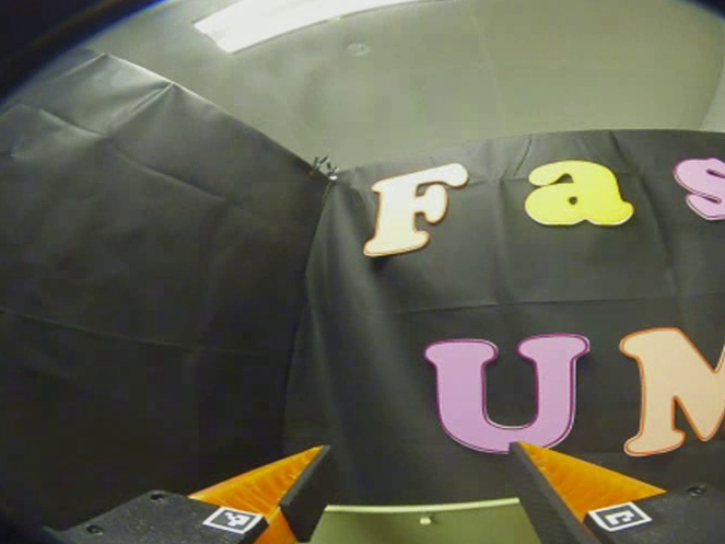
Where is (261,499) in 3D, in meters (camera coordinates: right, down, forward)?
(-0.037, 0.080, 0.086)

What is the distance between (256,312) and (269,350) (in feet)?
0.354

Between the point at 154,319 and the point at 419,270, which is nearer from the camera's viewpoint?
the point at 154,319

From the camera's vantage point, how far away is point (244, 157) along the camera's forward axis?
0.886m

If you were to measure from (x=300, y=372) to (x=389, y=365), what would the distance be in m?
0.243

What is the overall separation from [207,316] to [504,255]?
634 millimetres

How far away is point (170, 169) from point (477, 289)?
0.744 meters

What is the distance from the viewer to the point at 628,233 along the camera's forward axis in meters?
0.533

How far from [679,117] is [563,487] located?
1.291m

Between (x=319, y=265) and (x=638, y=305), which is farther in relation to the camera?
(x=319, y=265)

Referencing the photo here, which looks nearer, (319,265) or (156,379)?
(156,379)

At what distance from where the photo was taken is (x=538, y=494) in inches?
3.18

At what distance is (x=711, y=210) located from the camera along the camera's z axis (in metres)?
0.436

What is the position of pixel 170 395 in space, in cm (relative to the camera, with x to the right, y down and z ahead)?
(-38.3, 24.8, 55.2)

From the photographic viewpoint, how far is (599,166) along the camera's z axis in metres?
0.639

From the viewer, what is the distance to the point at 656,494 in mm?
50

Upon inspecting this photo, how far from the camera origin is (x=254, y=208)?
869 millimetres

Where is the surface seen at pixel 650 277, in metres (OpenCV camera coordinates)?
(0.520, -0.005, 0.472)

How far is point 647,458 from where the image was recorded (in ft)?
1.168

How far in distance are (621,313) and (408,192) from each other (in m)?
0.630

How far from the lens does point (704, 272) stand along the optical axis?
0.406m
